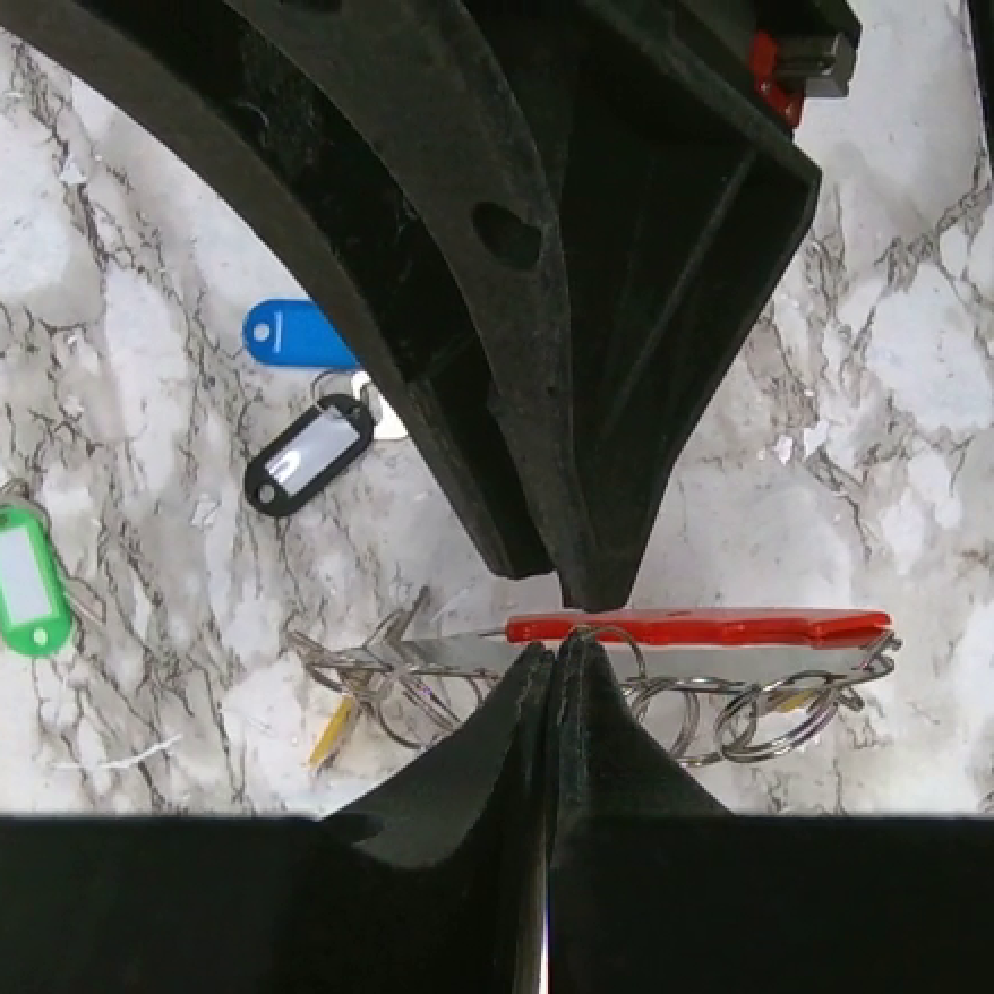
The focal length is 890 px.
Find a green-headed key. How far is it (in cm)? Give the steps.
Position in the image: (16, 578)
Edge pixels: (0, 501), (42, 656)
Apparent size = sqrt((42 - 0)^2 + (656 - 501)^2) = 161 px
Actual size ≈ 5.2 cm
Distance from the camera = focal length * actual size / apparent size = 890 * 5.2 / 161 = 28.7 cm
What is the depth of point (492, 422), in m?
0.145
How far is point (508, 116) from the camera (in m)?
0.081
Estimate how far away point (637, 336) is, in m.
0.129
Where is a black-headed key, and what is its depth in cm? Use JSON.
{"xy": [306, 456], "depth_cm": 28.6}
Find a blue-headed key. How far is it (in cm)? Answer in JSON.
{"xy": [297, 336], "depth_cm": 28.8}
